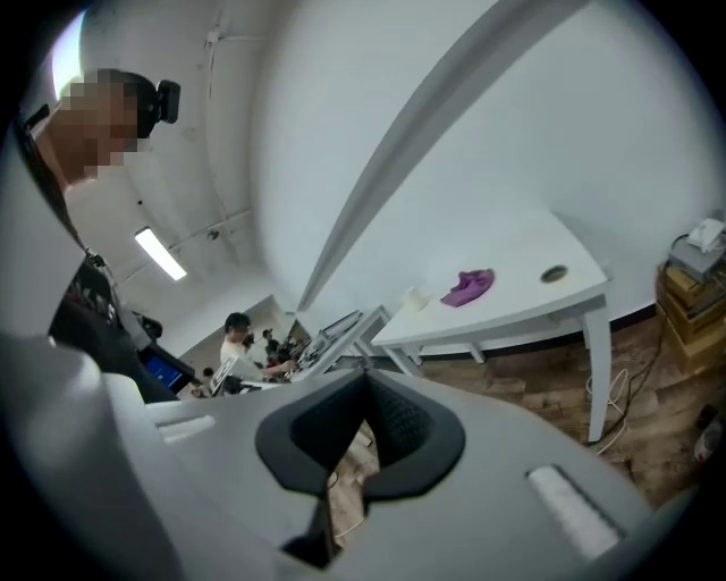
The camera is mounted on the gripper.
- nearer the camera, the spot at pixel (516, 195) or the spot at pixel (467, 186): spot at pixel (516, 195)
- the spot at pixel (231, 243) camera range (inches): 99.4
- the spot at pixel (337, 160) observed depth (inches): 34.5
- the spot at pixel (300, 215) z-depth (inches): 56.6
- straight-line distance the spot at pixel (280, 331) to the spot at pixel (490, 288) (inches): 176.3
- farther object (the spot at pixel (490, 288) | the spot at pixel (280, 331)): spot at pixel (280, 331)
